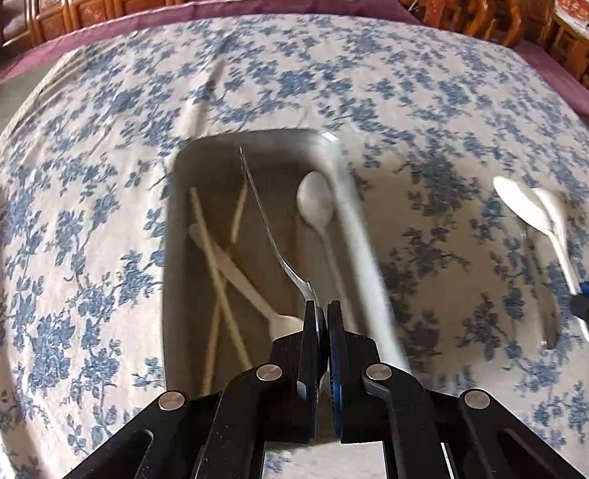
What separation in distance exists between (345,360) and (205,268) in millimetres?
162

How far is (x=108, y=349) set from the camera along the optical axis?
0.630 feet

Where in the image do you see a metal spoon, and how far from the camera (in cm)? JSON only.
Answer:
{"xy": [272, 236], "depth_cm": 24.1}

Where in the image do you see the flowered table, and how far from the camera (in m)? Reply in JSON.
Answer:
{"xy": [67, 201], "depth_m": 0.259}

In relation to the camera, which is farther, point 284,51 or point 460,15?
point 460,15

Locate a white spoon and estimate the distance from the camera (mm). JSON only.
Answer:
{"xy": [318, 211], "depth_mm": 244}

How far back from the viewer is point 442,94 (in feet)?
1.228

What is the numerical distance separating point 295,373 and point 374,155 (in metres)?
0.261

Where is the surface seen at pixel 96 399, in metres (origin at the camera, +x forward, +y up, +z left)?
(0.171, -0.114, 0.145)

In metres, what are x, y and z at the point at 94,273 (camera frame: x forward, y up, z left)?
(0.223, -0.028, 0.167)

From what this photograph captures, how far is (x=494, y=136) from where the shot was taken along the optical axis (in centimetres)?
33.4

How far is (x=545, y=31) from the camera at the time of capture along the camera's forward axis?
2.999ft

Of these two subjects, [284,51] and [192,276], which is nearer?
[192,276]

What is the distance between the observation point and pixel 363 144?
0.305 metres

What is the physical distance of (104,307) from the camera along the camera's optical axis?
0.684 ft

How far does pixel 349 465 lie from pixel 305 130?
0.238 meters

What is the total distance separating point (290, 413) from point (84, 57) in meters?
0.670

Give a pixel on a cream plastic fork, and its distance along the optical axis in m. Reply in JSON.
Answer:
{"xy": [242, 278], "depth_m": 0.212}

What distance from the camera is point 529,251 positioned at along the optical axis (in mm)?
245

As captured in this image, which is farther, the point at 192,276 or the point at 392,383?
the point at 192,276

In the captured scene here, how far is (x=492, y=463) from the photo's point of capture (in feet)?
0.130

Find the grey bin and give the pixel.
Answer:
(354, 221)
